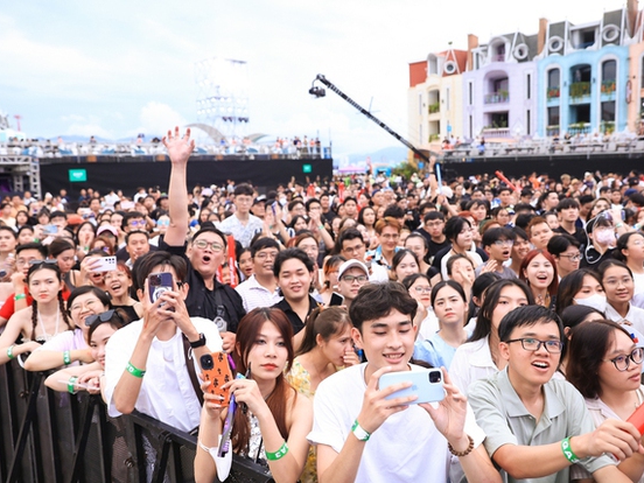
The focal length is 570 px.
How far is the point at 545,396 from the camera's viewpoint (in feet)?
7.28

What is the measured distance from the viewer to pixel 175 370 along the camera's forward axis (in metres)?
2.68

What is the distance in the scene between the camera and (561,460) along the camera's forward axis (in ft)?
6.23

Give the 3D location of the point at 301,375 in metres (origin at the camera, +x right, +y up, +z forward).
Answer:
(-0.10, -0.67, 2.88)

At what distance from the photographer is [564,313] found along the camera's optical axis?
3.00 meters

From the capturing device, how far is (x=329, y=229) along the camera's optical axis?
335 inches

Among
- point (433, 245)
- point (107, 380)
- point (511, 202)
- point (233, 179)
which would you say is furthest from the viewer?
point (233, 179)

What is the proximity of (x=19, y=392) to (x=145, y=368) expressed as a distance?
5.91ft

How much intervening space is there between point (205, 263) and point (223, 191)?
1560 centimetres

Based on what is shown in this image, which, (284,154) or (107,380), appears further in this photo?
(284,154)

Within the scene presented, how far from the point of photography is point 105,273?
14.8 feet

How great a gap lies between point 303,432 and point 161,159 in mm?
23472

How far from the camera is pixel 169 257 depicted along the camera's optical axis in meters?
3.13

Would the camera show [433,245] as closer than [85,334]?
No

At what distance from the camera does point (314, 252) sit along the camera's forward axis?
17.9ft

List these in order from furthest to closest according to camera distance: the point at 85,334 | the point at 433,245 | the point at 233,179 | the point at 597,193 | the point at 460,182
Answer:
the point at 233,179 > the point at 460,182 > the point at 597,193 > the point at 433,245 > the point at 85,334

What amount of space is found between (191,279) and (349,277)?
1.10 meters

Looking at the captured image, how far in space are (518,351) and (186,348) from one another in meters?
1.49

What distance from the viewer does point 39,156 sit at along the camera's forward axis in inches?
869

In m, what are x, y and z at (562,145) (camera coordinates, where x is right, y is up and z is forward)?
(10.32, 4.12, 24.09)

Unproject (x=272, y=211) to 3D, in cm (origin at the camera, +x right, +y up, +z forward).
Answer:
(-64, 39, 740)

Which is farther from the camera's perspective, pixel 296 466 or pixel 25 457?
pixel 25 457

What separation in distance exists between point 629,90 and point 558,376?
3356cm
